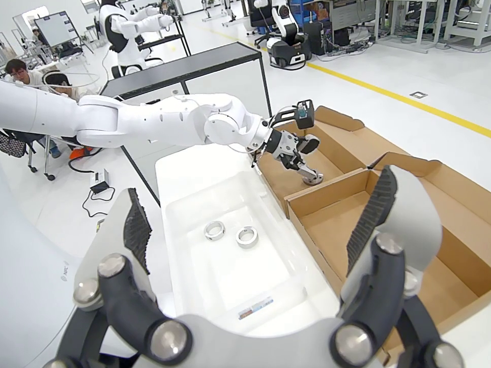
Is the whiteboard at (58, 29) found to the left or right of the small label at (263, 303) in this wrist-cam image?
(A) right (B) left
B
Which way, up or down in the image, would the whiteboard at (58, 29) have to slide to end up at the small label?
(A) up (B) down
B
Which way, closer to the camera or farther from it, must the small label be carried to arrive at the whiteboard at (58, 29)?
(A) closer (B) farther
B
if the fingers only open to 30 cm, is the whiteboard at (58, 29) narrow enough for them?
(A) No (B) Yes
A
